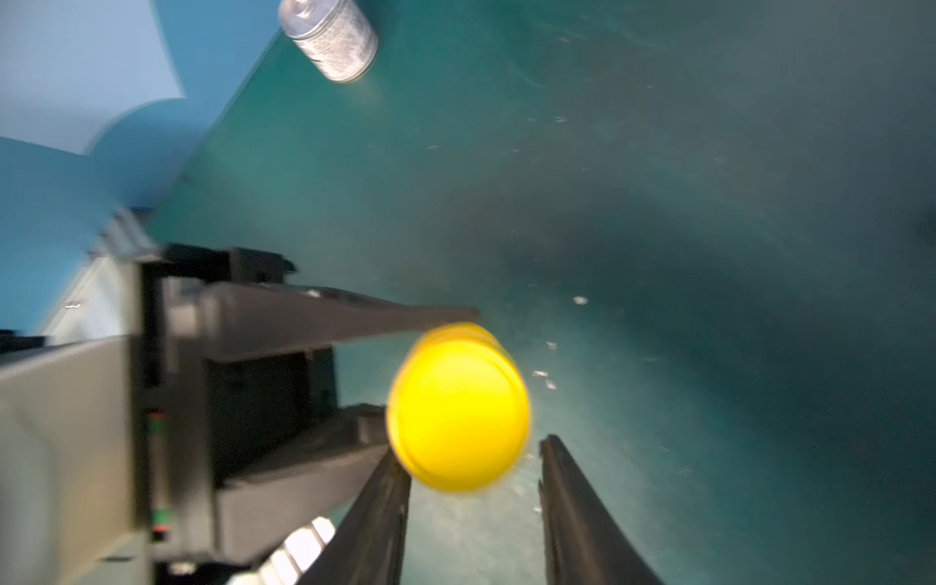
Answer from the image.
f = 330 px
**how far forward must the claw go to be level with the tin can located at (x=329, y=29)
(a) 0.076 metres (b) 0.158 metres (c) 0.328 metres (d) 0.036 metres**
c

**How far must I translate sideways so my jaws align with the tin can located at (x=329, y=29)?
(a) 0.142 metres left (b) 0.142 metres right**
a

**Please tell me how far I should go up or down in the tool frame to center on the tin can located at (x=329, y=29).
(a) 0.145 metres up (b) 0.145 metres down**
a

